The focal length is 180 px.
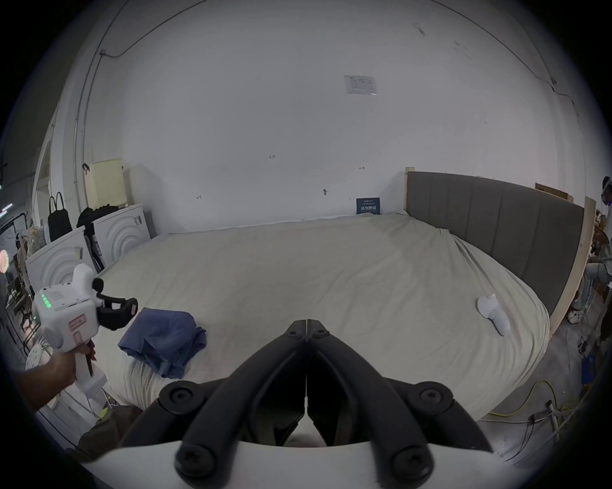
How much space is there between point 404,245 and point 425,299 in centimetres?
32.0

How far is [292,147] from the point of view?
113.6 cm

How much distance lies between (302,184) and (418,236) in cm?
83.1

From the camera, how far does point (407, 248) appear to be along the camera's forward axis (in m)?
0.645

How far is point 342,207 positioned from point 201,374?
4.063ft

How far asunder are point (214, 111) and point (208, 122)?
0.092 m

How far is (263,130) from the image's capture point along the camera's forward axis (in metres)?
1.091

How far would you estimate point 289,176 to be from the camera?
3.972 feet

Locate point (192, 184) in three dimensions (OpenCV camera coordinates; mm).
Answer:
(-916, -490, 1238)

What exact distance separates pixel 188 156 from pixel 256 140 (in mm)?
602

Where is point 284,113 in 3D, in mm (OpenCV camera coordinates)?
(-151, -901, 1042)

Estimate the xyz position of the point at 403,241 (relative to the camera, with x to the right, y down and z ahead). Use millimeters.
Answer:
(412, -12, 702)

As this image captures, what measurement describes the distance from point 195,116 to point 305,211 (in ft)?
3.924

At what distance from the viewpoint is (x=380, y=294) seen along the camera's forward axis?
1.475ft

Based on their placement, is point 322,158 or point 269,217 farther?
point 269,217

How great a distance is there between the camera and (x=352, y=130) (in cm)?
107.1

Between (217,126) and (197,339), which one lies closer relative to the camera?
(197,339)

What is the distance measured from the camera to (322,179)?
1211 millimetres

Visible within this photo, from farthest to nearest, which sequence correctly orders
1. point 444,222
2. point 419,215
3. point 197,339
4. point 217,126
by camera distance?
1. point 217,126
2. point 419,215
3. point 444,222
4. point 197,339

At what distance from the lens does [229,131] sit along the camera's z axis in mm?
1090

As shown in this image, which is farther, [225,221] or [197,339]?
[225,221]

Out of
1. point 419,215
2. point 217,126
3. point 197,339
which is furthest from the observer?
point 217,126

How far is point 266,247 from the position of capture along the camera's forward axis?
0.801 metres
